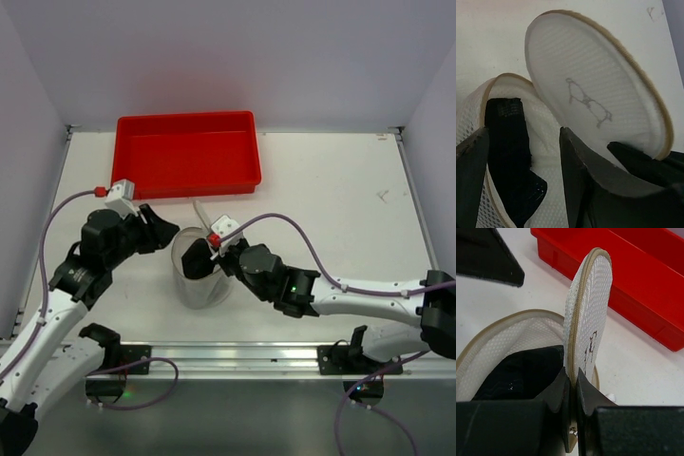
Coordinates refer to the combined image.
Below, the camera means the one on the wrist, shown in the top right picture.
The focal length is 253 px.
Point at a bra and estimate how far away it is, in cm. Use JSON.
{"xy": [512, 150], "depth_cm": 25.4}
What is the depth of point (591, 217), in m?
0.068
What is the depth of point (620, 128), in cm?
19.2
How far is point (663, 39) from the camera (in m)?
0.715
